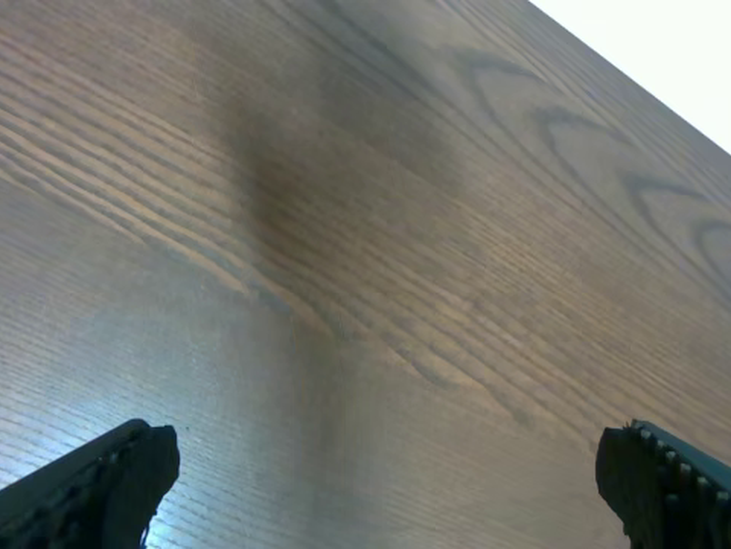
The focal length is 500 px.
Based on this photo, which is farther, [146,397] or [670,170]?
[670,170]

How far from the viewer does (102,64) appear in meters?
0.331

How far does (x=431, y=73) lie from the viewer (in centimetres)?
40.4

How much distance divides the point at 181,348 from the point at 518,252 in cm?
26.8

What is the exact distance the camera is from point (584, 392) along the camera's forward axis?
16.19 inches

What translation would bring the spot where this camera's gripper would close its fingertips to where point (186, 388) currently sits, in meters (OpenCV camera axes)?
(-0.118, 0.039, 0.227)

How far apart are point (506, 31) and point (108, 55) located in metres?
0.318

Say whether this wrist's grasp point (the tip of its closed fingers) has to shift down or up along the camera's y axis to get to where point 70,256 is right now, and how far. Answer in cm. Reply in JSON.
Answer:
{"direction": "up", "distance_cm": 4.5}

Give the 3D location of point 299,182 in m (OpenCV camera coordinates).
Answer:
(-0.047, -0.066, 0.360)

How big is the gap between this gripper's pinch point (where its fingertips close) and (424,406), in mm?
283

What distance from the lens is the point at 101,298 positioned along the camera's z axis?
31.4 centimetres

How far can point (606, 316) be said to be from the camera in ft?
1.403

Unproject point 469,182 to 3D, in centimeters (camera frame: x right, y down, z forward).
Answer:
(8.6, -7.5, 40.2)

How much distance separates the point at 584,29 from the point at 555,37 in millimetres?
28

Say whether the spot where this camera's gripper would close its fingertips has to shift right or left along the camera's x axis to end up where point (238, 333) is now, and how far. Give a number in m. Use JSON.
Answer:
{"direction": "left", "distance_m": 0.088}

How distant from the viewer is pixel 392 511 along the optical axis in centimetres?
35.2

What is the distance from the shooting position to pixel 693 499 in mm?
73

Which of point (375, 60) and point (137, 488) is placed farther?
point (375, 60)

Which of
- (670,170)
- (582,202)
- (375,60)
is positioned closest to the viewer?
(375,60)

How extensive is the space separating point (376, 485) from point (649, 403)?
26.3 centimetres

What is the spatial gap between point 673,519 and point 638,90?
1.645 ft

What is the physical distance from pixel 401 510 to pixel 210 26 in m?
0.370

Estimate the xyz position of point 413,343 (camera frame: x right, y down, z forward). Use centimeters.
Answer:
(3.7, 5.2, 37.1)

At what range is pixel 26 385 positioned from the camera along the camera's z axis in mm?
298

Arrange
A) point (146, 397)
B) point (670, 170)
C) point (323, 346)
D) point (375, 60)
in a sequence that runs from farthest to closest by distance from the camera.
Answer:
1. point (670, 170)
2. point (375, 60)
3. point (323, 346)
4. point (146, 397)

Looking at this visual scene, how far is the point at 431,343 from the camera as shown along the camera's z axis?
0.376 m
